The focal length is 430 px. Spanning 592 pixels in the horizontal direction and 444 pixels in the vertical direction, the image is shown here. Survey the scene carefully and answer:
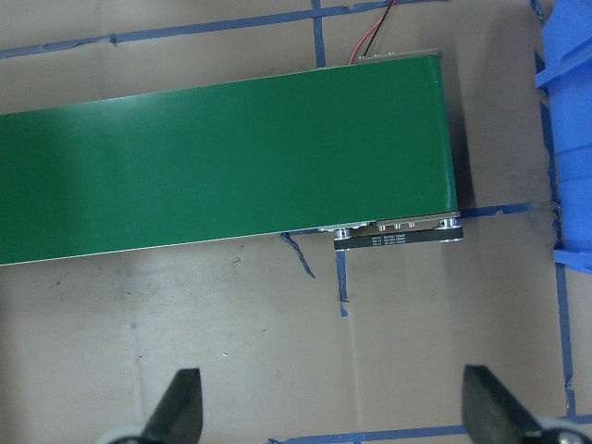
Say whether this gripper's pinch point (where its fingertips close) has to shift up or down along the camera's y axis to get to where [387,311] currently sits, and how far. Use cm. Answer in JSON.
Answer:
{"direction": "down", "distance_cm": 4.2}

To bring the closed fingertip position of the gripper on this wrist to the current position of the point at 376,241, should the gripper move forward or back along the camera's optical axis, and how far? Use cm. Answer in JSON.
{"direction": "forward", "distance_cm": 26.9}

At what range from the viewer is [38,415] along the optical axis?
503 mm

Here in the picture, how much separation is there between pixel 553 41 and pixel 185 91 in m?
0.377

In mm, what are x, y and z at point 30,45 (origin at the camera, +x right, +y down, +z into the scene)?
(-312, -206, 500)

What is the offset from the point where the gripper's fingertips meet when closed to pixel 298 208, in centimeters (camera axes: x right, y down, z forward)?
(-1.1, -7.1, 25.4)

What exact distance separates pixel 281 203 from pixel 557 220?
30.5cm

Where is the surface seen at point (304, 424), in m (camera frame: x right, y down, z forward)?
(0.008, 0.229, 0.487)

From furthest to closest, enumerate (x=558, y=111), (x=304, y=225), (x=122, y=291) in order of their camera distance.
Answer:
(x=122, y=291) > (x=558, y=111) > (x=304, y=225)

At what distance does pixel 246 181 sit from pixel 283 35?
0.613 feet

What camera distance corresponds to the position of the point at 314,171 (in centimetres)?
41.4

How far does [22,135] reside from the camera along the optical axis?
43.3 cm

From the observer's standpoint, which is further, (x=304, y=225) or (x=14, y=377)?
(x=14, y=377)

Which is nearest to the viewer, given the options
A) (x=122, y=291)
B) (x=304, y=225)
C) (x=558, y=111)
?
(x=304, y=225)

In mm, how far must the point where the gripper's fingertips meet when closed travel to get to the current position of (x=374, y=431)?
376

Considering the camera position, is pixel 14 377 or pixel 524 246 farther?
pixel 14 377

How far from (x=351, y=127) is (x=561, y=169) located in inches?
9.24

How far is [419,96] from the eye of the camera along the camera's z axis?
1.342ft

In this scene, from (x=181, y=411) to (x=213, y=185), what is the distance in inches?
12.39

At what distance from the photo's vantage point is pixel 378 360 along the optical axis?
1.584ft

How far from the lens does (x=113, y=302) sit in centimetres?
49.8

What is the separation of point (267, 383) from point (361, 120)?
1.004 ft

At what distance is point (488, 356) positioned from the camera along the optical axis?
476 mm

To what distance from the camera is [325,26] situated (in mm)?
482

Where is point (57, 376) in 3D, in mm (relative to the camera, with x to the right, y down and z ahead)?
(-281, 181, 502)

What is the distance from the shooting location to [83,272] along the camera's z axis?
0.499 m
